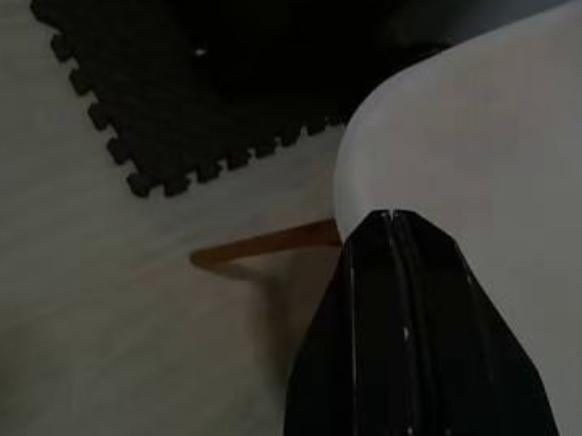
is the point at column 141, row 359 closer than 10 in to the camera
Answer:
no
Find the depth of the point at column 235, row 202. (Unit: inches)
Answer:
36.1 in
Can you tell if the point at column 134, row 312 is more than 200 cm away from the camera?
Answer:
no
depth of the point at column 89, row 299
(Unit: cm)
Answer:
80.7 cm
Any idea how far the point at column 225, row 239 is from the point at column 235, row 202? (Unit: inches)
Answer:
2.3 in
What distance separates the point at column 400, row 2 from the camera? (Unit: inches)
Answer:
38.2 in
